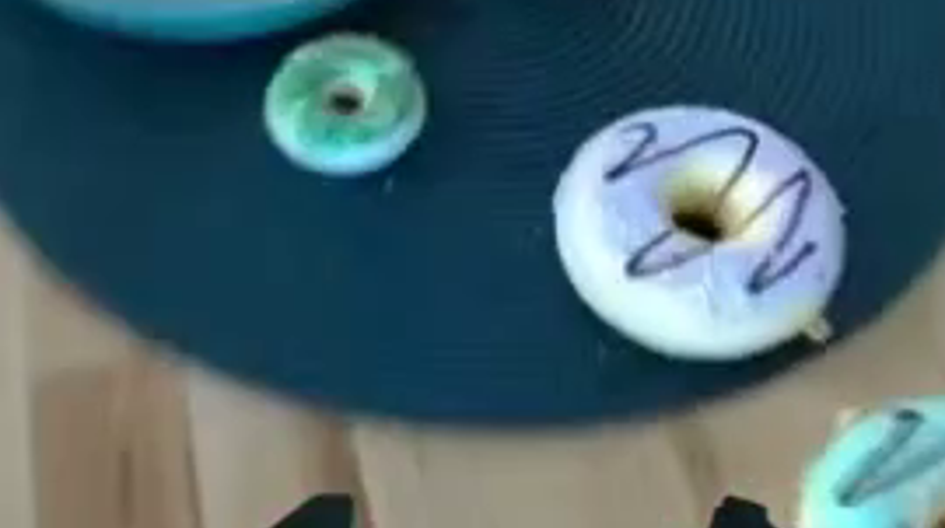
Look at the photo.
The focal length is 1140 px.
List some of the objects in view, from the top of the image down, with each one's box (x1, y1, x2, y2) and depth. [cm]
- green donut: [262, 35, 427, 175]; 37.3 cm
- white frosted donut: [553, 105, 844, 360]; 33.9 cm

